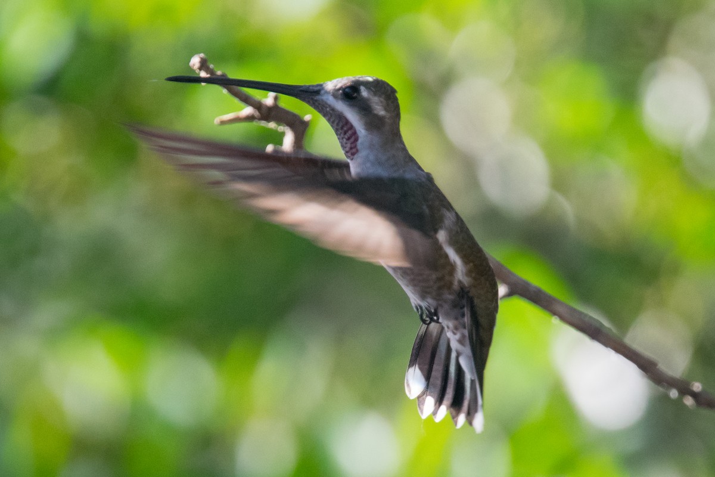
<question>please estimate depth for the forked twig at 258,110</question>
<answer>279 millimeters.</answer>
